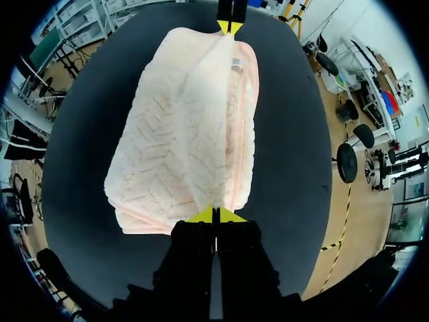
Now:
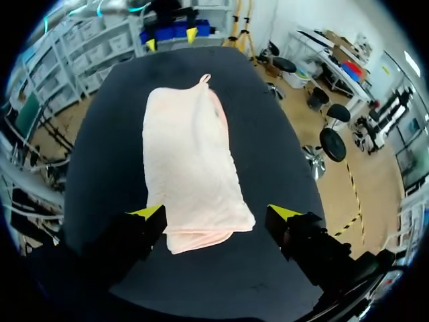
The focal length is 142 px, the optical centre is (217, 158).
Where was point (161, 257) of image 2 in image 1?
hidden
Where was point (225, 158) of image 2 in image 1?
[242, 131]
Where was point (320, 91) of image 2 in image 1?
[353, 105]
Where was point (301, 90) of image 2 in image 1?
[334, 95]
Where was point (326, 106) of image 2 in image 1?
[352, 123]
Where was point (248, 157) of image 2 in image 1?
[269, 141]
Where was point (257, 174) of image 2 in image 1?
[273, 166]
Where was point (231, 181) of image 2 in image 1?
[240, 166]
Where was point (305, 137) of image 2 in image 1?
hidden
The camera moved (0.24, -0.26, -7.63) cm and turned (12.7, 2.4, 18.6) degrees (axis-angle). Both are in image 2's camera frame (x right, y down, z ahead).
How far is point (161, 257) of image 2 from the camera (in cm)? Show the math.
Match in image 1: hidden, so can't triangulate
Estimated depth: about 19.8 cm
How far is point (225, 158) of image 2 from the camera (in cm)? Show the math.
Match in image 1: (242, 131)
Lens distortion: small
Corrected for the turn = (242, 131) rotated by (-12.7, -2.4, -18.6) degrees = (231, 157)
Disparity in x = 231 - 225 = 6 px, too small to triangulate
Estimated depth: about 24.2 cm
